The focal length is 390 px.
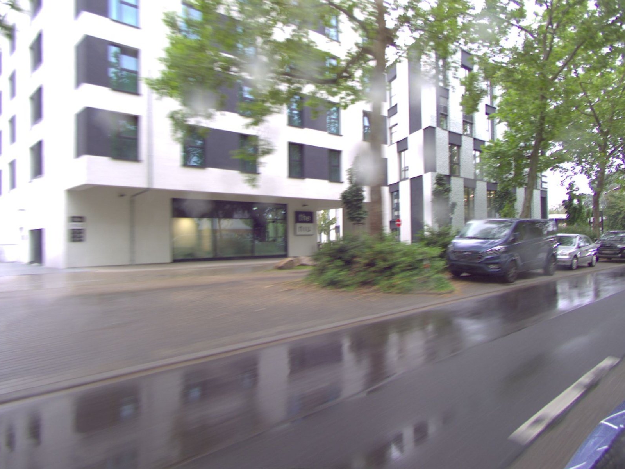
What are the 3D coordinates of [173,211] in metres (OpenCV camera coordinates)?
(-7.93, -1.28, 21.90)

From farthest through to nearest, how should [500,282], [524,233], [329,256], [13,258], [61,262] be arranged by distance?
[13,258], [61,262], [524,233], [500,282], [329,256]

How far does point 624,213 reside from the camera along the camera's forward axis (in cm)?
5749

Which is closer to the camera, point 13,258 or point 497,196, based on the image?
point 13,258

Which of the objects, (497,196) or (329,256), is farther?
(497,196)

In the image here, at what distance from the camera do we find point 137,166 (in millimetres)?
17783

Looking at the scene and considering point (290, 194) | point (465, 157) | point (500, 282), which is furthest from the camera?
point (465, 157)

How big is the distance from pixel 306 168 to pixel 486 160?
10.2 meters

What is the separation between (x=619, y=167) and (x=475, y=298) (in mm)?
35648

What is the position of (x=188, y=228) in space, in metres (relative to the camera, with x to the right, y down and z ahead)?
(-22.27, -1.13, 69.26)

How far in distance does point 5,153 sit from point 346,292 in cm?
3128

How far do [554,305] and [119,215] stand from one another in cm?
1930

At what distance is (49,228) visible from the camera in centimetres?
2035

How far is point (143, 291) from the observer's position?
31.9ft

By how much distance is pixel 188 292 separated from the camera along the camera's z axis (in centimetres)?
964

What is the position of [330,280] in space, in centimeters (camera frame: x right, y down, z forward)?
(48, 121, 1058)

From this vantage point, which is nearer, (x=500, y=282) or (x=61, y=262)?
(x=500, y=282)

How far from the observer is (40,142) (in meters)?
22.0

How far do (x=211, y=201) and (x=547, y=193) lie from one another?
40465mm

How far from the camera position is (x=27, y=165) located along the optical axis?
23.5m

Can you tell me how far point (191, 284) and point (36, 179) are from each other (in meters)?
17.2

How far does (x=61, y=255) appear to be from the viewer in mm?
18906

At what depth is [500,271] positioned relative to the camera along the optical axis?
38.7 feet
